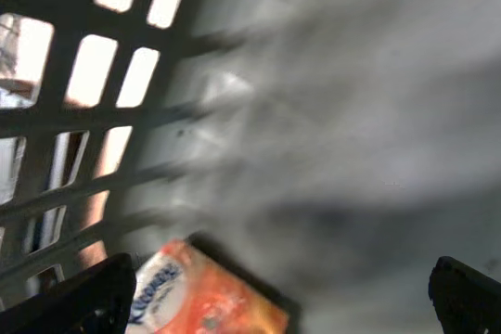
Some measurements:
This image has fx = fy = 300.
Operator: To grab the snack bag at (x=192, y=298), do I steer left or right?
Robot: left
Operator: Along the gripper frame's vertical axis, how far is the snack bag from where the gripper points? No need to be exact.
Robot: down by 4 cm
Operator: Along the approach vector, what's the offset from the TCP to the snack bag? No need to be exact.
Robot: 3 cm
